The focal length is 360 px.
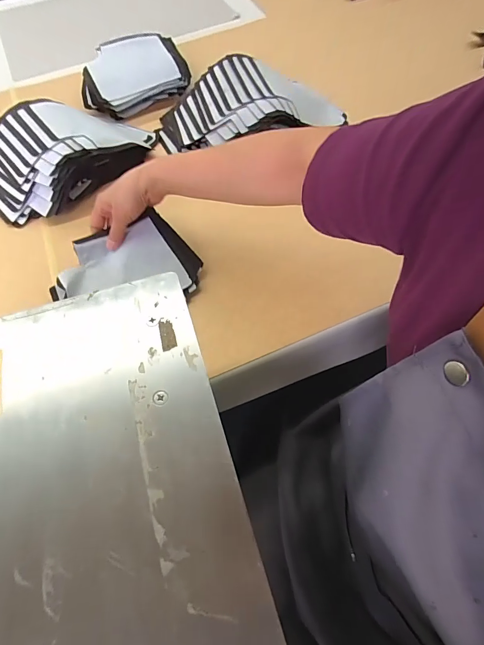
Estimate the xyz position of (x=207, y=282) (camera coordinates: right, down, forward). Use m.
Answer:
(-0.047, -0.055, 0.494)

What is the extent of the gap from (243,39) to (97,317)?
92.6 cm

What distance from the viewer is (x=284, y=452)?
1.518 ft

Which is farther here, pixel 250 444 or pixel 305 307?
pixel 250 444

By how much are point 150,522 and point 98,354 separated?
0.14 m

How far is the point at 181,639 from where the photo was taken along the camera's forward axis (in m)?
0.21

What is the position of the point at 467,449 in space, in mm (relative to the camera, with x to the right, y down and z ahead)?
(128, 72, 206)

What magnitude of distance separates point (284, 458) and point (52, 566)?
28.7 centimetres

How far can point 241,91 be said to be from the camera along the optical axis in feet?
1.94

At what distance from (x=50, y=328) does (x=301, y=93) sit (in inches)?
23.24

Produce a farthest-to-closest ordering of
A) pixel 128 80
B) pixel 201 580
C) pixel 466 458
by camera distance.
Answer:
pixel 128 80 → pixel 201 580 → pixel 466 458

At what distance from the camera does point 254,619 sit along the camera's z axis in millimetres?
218

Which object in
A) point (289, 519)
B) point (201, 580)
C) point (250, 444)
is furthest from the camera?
point (250, 444)

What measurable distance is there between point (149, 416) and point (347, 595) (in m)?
0.31

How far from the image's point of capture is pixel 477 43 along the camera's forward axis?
784 millimetres

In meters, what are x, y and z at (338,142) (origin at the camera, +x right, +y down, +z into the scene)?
(0.086, -0.161, 0.323)

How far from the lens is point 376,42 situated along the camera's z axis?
40.05 inches

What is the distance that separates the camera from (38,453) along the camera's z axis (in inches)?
10.53

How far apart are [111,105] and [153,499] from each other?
704 millimetres

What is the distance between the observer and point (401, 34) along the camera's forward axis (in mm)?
1010

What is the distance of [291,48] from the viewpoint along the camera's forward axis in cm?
97.9

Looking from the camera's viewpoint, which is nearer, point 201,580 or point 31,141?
point 201,580

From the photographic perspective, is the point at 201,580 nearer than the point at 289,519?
Yes
